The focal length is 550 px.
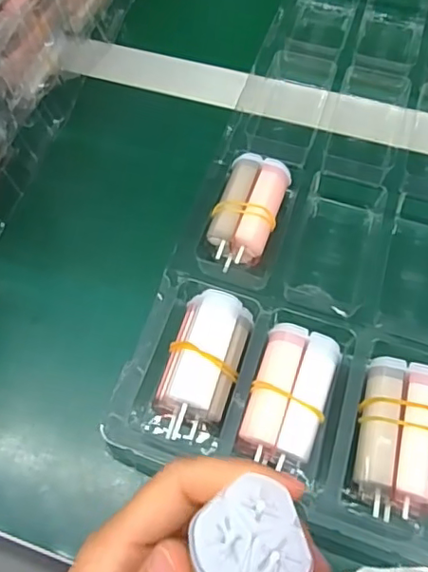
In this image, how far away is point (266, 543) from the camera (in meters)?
0.178

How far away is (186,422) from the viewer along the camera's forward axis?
280mm

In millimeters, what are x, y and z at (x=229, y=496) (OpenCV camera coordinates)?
(5, 67, 185)

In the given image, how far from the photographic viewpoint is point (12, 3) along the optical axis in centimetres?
31.2

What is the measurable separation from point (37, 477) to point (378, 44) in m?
0.384

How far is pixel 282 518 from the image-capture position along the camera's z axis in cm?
18.4

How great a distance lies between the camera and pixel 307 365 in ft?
0.909

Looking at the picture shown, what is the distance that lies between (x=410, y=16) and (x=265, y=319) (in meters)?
0.302

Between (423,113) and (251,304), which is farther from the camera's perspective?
(423,113)

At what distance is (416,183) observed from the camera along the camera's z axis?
35.4 centimetres

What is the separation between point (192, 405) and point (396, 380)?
3.93 inches

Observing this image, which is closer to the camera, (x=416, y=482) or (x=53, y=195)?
(x=416, y=482)

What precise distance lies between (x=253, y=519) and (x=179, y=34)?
1.661 meters

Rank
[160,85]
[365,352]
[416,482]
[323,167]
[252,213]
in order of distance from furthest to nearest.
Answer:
[160,85], [323,167], [252,213], [365,352], [416,482]

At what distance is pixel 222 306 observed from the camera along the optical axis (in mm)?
290

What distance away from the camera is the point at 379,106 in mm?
388

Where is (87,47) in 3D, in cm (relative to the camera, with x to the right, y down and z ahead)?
(-9.7, -18.4, 40.0)

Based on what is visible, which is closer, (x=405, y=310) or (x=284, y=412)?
(x=284, y=412)

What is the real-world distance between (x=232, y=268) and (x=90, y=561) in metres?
0.168

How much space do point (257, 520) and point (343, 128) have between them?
28.0 centimetres

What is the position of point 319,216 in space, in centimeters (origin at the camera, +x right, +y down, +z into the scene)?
(6.7, -4.5, 34.7)

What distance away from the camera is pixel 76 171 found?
14.79 inches

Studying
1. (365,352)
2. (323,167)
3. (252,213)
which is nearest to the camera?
(365,352)
